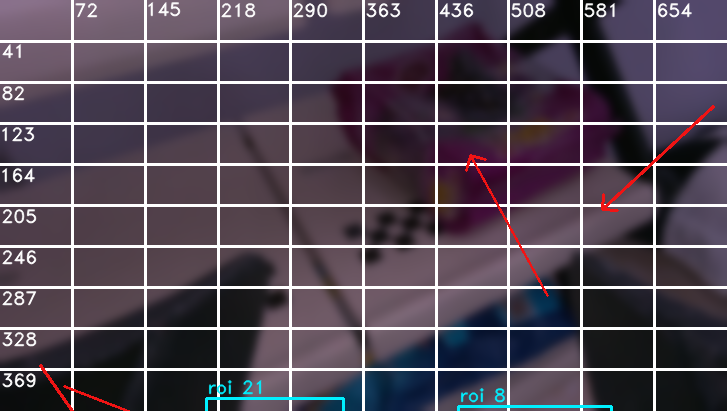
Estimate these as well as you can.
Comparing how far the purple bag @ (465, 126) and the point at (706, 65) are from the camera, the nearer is the purple bag @ (465, 126).
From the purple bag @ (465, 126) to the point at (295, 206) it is 130 mm.
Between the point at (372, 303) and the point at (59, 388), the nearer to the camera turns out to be the point at (59, 388).
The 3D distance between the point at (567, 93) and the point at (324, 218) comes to 187 mm.
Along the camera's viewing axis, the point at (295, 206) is 376 mm out.
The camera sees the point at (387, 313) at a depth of 302 mm.
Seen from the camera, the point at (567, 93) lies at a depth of 350 mm.
